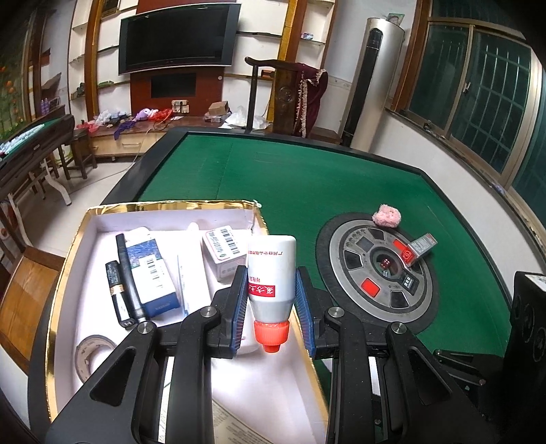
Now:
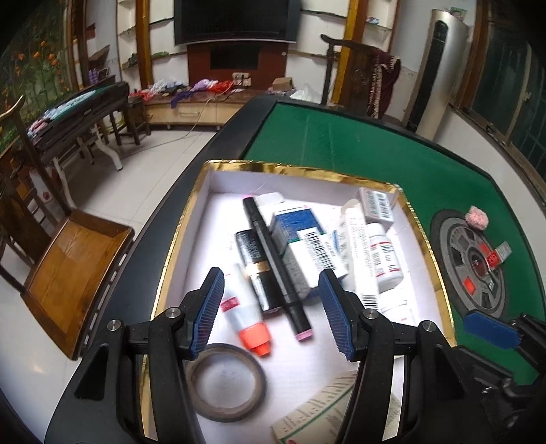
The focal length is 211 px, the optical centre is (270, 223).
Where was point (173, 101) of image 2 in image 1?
[116, 132]
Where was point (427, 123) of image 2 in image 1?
[363, 130]
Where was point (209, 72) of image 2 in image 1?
[150, 100]
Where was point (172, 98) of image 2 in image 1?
[115, 129]
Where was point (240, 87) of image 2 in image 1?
[178, 114]
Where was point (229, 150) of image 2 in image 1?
[129, 188]
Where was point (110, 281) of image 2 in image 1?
hidden
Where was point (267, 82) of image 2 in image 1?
[204, 108]
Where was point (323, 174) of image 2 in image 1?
[183, 204]
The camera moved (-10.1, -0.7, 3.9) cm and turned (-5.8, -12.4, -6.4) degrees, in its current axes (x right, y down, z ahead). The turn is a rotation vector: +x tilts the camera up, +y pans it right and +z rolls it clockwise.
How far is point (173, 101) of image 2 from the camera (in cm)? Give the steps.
Match in image 1: (116, 132)
Lens distortion: too large to triangulate
Depth ≈ 163.7 cm
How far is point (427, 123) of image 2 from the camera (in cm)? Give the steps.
Match in image 1: (363, 130)
Lens distortion: too large to triangulate
Depth ≈ 133.2 cm
